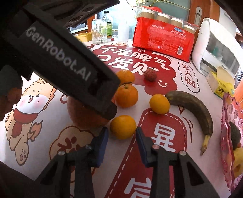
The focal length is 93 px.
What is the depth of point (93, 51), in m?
0.318
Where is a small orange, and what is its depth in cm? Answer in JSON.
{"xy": [123, 126], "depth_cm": 10.9}
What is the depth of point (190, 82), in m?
0.230
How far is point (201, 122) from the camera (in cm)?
13.6
